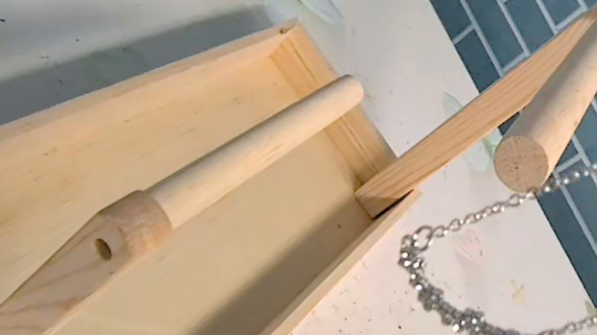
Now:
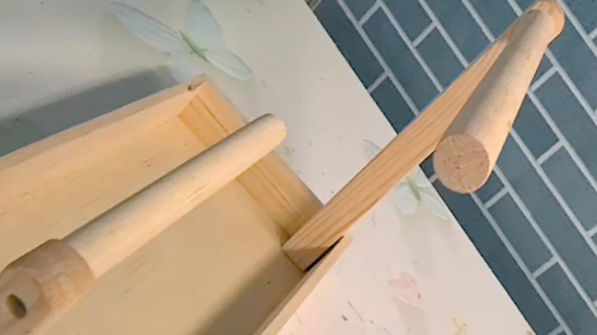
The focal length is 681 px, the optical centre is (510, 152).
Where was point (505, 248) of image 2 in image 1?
[572, 214]
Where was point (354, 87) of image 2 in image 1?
[439, 38]
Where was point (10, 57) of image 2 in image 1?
out of view
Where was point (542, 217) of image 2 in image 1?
out of view
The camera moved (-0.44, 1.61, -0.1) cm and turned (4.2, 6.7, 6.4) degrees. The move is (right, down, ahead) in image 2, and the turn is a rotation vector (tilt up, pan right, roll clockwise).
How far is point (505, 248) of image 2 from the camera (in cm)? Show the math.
Match in image 1: (572, 214)
Lens distortion: small, but non-square pixels can throw off triangulation
Estimated depth ≈ 78.3 cm
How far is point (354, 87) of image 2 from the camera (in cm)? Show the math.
Match in image 1: (439, 38)
Lens distortion: small, but non-square pixels can throw off triangulation
Estimated depth ≈ 71.9 cm
